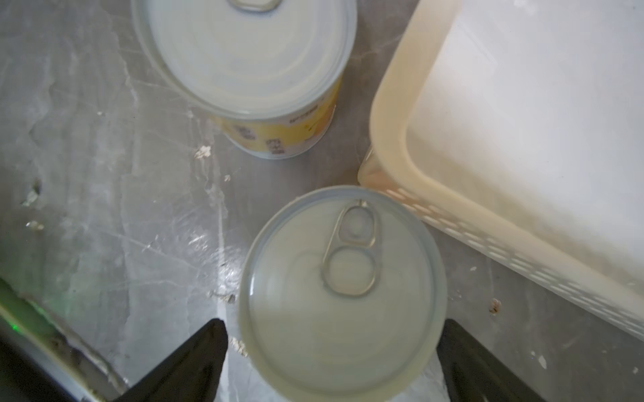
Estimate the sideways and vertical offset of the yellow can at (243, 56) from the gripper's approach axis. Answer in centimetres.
3.0 left, 9.5 up

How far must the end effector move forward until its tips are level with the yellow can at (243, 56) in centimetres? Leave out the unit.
2.9

